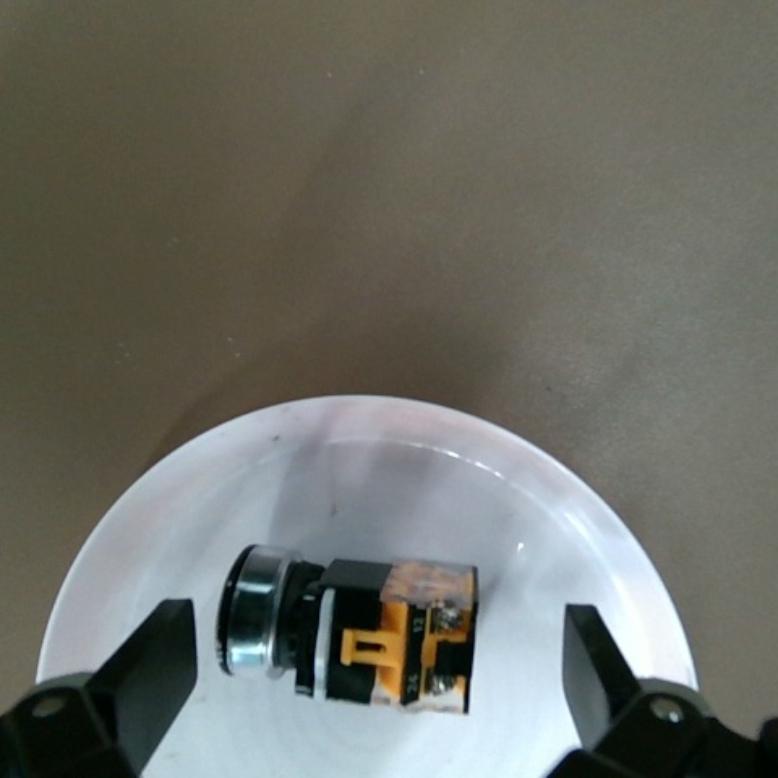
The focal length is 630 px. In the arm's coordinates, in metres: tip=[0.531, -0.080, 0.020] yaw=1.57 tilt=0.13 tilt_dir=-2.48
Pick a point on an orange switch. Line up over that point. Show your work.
Orange switch: pixel (376, 634)
Where the gripper would land: (385, 619)
Offset right in the picture: about -0.001 m
Offset up in the picture: about 0.000 m
Picture right, in the arm's axes = (cos(yaw), sin(yaw)) = (cos(1.57), sin(1.57)) = (0.001, 1.000)
Picture up, in the arm's axes = (-sin(yaw), cos(yaw)) = (-1.000, 0.001)
Move = offset right * picture right + offset up * picture up = -0.001 * (0.001, 1.000) + 0.000 * (-1.000, 0.001) = (0.000, -0.001) m
Target = tip + move = (0.531, -0.080) + (0.000, -0.001) = (0.531, -0.081) m
Distance to move = sqrt(0.000^2 + (-0.001)^2) = 0.001 m
Already lined up (within 0.02 m)? 0.001 < 0.02, so yes
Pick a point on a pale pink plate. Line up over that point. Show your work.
Pale pink plate: pixel (393, 462)
Where the gripper would land: (385, 619)
Offset right in the picture: about 0.000 m
Offset up in the picture: about 0.039 m
Picture right, in the arm's axes = (cos(yaw), sin(yaw)) = (cos(1.57), sin(1.57)) = (0.001, 1.000)
Picture up, in the arm's axes = (-sin(yaw), cos(yaw)) = (-1.000, 0.001)
Move = offset right * picture right + offset up * picture up = 0.000 * (0.001, 1.000) + 0.039 * (-1.000, 0.001) = (-0.039, 0.000) m
Target = tip + move = (0.531, -0.080) + (-0.039, 0.000) = (0.492, -0.080) m
Distance to move = sqrt((-0.039)^2 + 0.000^2) = 0.039 m
Already lined up (within 0.02 m)? 0.039 >= 0.02, so no
